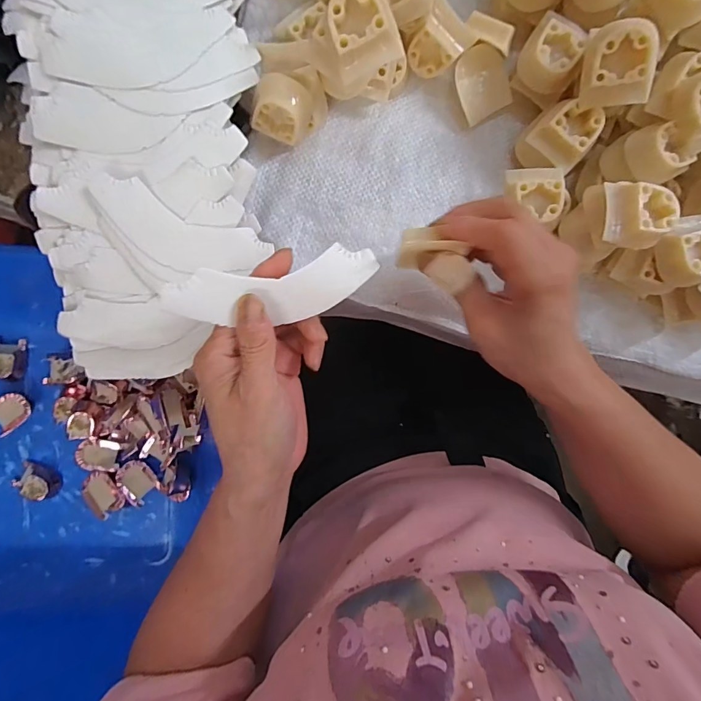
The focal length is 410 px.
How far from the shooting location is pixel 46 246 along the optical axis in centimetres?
25.7

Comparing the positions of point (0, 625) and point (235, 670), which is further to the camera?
point (0, 625)

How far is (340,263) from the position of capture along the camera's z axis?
9.28 inches

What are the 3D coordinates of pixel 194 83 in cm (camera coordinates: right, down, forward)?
(-10.0, -17.1, 24.7)

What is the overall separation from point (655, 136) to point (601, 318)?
0.434 feet

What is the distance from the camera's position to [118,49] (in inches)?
9.18

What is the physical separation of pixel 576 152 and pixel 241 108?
23.4cm

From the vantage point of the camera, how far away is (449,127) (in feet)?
1.015

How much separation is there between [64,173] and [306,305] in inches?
6.96

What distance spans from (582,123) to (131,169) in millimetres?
306

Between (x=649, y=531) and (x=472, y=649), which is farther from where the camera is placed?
(x=649, y=531)

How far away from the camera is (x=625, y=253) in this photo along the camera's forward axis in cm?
29.8

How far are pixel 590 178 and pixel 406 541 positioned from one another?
11.50 inches

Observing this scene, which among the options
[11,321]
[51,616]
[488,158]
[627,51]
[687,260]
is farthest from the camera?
[51,616]

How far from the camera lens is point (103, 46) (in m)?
0.231

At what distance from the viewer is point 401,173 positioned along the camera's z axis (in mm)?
306

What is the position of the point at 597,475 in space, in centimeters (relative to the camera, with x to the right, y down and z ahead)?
(16.1, 8.0, 28.4)

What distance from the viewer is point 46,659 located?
21.57 inches

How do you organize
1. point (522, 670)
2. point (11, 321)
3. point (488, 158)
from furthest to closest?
1. point (11, 321)
2. point (488, 158)
3. point (522, 670)

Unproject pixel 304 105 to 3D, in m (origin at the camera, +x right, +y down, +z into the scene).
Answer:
(-0.031, -0.161, 0.258)

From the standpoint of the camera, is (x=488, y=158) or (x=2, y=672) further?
(x=2, y=672)

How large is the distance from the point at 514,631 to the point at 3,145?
44.2 cm

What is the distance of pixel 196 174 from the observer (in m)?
0.254
